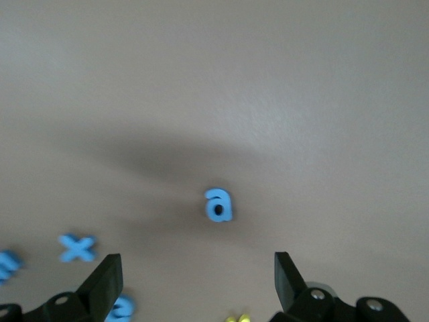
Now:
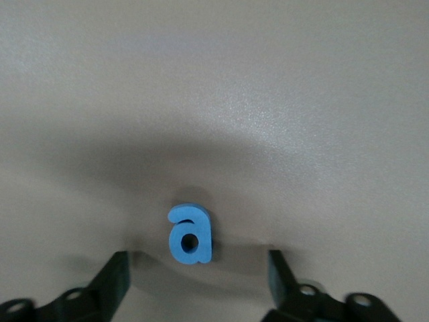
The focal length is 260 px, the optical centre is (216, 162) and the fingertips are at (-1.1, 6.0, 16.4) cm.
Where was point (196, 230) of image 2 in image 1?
[222, 202]
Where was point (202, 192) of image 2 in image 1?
[224, 180]
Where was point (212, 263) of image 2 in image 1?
[232, 221]
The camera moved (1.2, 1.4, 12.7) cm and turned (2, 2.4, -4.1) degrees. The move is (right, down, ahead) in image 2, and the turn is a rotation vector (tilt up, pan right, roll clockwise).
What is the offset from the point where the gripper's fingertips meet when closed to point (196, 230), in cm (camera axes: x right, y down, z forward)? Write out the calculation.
Match in image 1: (222, 202)
Lens distortion: small
Without the rotation = (222, 202) rotated by (-2, -2.4, 4.1) degrees = (208, 211)
Shift in y = 211 - 230 = -19 px
Pixels from centre = 211 - 162 = 49 px
Depth = (focal length · move down - pixels from centre · move ahead) / shift = (260 · 1.4 - 49 · 12.7) / (-19) = (364 - 622.3) / (-19) = -258.3 / (-19) = 13.6 cm
Right of the camera = (x - centre x) · depth / focal length = (196 - 216) · 13.6 / 260 = -1.0 cm
Down from the camera = (y - centre y) · depth / focal length = (230 - 162) · 13.6 / 260 = 3.6 cm
Offset = (right, down, depth) - fingertips = (-1.0, 3.6, 13.6) - (-1.1, 6.0, 16.4) = (0.1, -2.4, -2.8) cm
Between the fingers? no
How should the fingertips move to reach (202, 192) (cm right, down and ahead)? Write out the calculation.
Match in image 1: (224, 180)
Lens distortion: small, but there's too little parallax to triangulate reliably
Estimated depth ≈ 14.7 cm
Right of the camera = (x - centre x) · depth / focal length = (202 - 216) · 14.7 / 260 = -0.8 cm
Down from the camera = (y - centre y) · depth / focal length = (192 - 162) · 14.7 / 260 = 1.7 cm
Offset = (right, down, depth) - fingertips = (-0.8, 1.7, 14.7) - (-1.1, 6.0, 16.4) = (0.3, -4.3, -1.7) cm
Between the fingers? no
